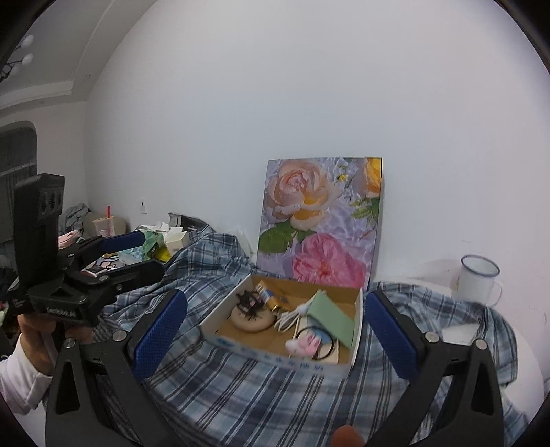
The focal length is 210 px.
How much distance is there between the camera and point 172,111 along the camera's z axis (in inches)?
29.52

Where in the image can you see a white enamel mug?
(478, 280)

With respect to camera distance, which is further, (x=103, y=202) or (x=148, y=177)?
(x=103, y=202)

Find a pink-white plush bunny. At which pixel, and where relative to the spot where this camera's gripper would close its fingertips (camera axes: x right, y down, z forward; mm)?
(304,344), offset (41, 125, 135)

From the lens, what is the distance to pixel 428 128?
35.8 cm

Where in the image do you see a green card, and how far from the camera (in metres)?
[332, 318], 0.306 metres

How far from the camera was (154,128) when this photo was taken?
836 mm

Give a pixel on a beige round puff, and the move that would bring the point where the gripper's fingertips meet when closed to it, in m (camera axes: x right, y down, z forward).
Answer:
[253,320], offset (-0.038, 0.123, 0.218)

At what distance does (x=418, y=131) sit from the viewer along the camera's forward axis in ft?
1.224

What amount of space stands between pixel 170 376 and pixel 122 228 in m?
1.396

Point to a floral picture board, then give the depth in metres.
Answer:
[320,220], 0.474 metres

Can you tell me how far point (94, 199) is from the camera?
5.371 ft

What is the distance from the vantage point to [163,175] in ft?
2.826

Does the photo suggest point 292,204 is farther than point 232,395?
Yes

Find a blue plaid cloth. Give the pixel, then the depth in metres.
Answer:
(241, 395), 0.214 metres

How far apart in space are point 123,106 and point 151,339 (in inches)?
63.36

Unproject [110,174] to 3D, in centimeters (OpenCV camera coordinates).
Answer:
(-127.1, -42.9, 123.8)

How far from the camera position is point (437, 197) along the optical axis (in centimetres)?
38.9

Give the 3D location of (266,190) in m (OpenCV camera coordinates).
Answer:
(-0.020, -0.105, 0.558)

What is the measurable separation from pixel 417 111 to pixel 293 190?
14.99 inches

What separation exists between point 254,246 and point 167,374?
0.497 meters

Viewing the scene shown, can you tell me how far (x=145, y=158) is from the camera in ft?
3.022

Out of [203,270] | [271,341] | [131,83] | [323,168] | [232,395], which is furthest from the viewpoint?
[131,83]
